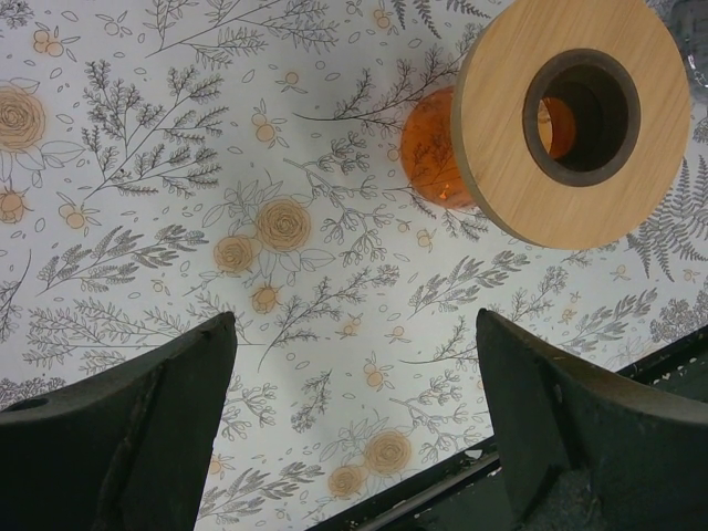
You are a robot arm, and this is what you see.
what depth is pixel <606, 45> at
Approximately 193 millimetres.
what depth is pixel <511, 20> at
Approximately 183 millimetres.
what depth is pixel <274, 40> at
Approximately 296 millimetres.
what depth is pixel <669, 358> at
Approximately 402 millimetres.
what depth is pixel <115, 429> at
Approximately 76 millimetres.
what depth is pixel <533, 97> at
Approximately 188 millimetres.
